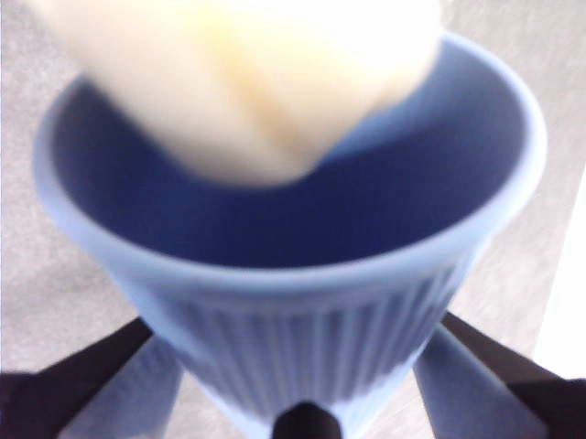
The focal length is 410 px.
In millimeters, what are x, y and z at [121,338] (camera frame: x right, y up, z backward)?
(-42, -29, -98)

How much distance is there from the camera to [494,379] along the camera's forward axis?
0.09m

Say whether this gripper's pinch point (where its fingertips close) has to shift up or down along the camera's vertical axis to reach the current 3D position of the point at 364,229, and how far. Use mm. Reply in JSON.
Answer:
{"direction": "up", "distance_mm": 22}

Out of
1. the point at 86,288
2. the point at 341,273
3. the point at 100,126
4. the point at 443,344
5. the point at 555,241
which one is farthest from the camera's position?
the point at 555,241

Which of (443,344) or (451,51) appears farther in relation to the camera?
(443,344)

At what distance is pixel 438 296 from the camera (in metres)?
0.07

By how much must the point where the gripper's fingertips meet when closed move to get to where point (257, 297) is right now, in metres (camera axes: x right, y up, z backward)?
(-0.005, 0.016, 0.081)

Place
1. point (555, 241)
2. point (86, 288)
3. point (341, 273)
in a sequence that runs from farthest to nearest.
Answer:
point (555, 241) → point (86, 288) → point (341, 273)

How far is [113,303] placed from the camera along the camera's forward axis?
8.05 inches

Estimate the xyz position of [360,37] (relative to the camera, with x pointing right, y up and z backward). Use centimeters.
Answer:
(1.5, 4.6, -10.5)

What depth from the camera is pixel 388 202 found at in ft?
0.40

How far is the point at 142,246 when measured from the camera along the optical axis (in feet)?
0.33

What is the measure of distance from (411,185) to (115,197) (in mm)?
73

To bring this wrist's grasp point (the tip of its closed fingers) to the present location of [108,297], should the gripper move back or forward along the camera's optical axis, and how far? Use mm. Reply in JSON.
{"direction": "forward", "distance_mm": 68}

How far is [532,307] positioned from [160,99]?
70.8 cm

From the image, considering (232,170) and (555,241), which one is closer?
(232,170)

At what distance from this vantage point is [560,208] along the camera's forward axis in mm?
585

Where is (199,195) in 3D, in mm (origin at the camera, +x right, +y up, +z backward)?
(-29, 7, -120)

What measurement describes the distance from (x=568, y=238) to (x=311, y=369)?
68.4 centimetres

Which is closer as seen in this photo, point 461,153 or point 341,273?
point 341,273

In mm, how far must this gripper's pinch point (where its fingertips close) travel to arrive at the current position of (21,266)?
123

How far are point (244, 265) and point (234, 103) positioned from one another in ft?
0.19

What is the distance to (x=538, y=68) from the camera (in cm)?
40.6

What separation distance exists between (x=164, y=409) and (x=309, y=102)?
8.8 cm

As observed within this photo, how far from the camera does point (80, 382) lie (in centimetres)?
8.4

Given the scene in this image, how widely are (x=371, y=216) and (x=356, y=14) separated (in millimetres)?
56

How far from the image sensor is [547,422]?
8.0 cm
